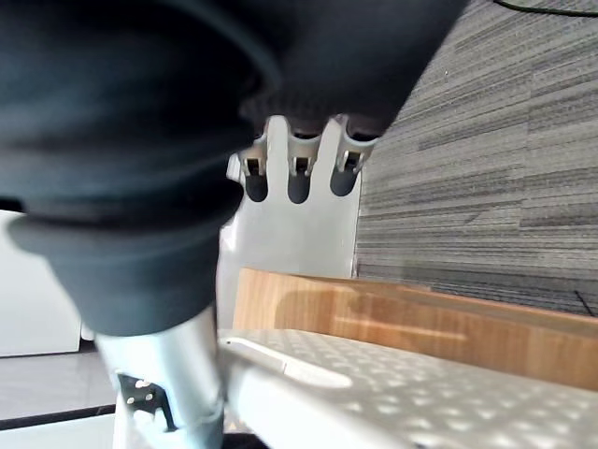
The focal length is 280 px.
farther from camera: the surface at (491, 345) or the surface at (140, 162)? The surface at (491, 345)
What's the depth of the surface at (204, 294) in this frame? (Unit: mm) About 68 mm
The surface at (491, 345) to the surface at (583, 22), how far? (Unit: mm) About 579 mm
Let me know the depth of the surface at (583, 22). (Unit: mm) About 407 mm
How much distance lies between the surface at (140, 162) and the surface at (388, 83), point to point? (Unit: mm) About 57 mm
what is distance of the surface at (496, 386) to the camera
(Unit: mm) About 88 mm
